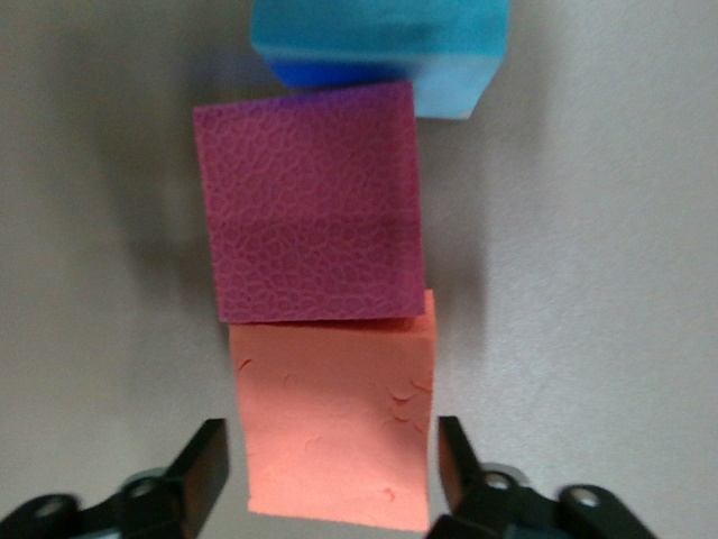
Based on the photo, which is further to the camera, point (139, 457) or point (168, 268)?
point (139, 457)

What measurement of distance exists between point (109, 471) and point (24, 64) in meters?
0.189

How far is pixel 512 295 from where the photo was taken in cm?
17.0

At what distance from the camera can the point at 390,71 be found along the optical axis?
12.0 cm

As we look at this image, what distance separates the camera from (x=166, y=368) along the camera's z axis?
0.649 ft

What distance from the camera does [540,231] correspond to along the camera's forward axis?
0.541 feet

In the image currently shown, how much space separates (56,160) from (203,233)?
0.074 m

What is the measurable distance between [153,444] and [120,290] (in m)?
0.076

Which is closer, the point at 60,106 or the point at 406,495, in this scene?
the point at 406,495

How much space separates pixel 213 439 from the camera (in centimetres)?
13.8

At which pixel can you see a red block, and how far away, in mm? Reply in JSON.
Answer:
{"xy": [306, 206], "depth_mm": 124}

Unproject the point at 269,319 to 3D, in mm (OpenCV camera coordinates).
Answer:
(-27, 14, 129)

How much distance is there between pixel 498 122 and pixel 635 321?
92mm

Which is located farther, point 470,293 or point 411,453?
point 470,293

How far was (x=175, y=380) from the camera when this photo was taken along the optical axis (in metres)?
0.198

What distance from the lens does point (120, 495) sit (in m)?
0.106

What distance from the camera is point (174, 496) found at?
109 millimetres

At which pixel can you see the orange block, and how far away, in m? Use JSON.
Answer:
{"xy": [333, 431], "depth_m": 0.132}

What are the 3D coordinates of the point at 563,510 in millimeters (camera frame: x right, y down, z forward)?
(47, 55, 100)
